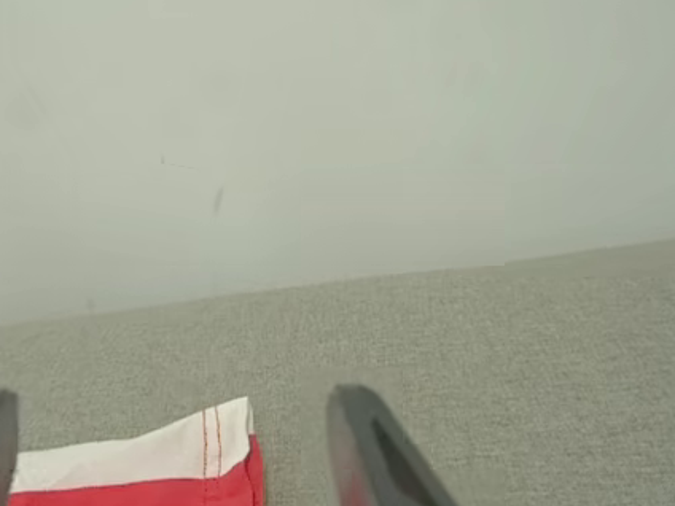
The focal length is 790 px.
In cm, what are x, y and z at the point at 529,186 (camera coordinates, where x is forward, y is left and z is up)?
(55.7, -12.4, 4.3)

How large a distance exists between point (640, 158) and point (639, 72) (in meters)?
0.057

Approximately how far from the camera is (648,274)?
1.299 feet

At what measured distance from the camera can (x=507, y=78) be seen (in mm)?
524

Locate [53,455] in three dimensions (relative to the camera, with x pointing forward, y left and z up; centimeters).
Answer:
(29.0, 11.1, -8.0)

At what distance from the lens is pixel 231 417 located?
283 mm

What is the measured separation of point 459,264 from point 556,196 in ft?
0.254

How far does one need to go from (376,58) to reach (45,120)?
0.224 meters

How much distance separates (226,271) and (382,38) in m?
0.194

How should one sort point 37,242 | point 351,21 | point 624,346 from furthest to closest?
point 37,242
point 351,21
point 624,346

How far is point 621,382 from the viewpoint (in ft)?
1.025

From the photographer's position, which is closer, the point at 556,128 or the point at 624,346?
the point at 624,346

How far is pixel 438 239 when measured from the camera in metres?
0.573

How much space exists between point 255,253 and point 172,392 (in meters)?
0.251

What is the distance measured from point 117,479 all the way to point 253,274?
12.64 inches

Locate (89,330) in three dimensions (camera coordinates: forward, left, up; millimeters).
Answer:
(404, 133, -41)

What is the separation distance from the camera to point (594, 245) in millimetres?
576

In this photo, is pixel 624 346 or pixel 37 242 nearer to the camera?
pixel 624 346

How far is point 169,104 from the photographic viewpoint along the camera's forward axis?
52.1 centimetres

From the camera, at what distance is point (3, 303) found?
23.02 inches

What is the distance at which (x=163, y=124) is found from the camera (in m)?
0.527

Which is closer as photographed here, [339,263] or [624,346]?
[624,346]

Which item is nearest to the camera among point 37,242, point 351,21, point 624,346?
point 624,346
